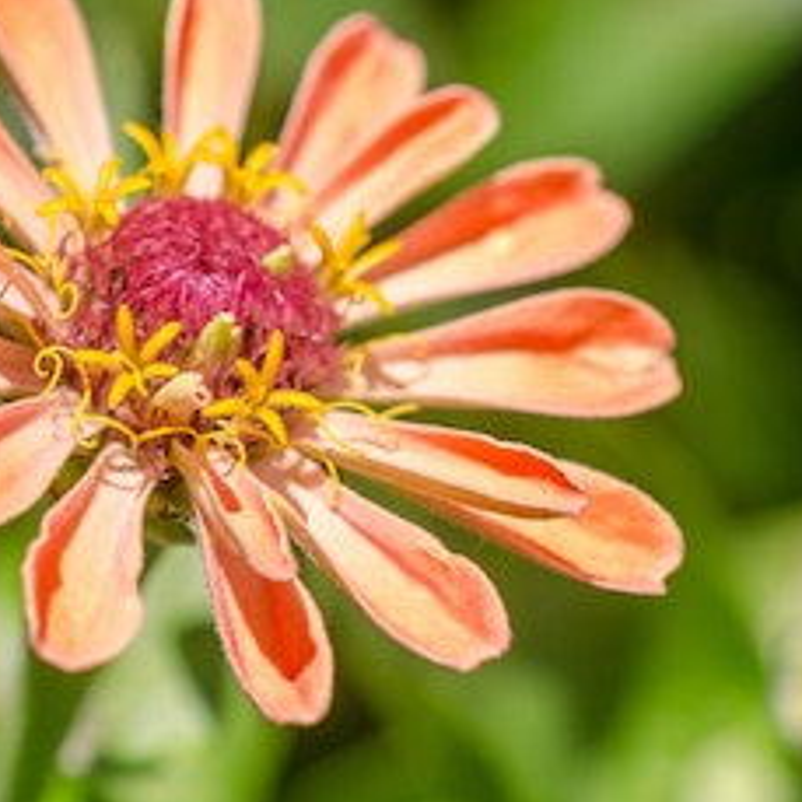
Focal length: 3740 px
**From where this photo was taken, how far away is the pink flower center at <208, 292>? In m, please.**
It's about 0.224 m away.

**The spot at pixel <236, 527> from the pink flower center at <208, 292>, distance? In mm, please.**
They're about 19 mm apart.

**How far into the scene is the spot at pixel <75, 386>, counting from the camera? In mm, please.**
221 mm or so.

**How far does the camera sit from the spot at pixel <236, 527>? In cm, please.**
Close to 21.1 cm.

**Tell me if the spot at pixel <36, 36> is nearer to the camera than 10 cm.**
no

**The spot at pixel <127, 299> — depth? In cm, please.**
22.5 cm, roughly.

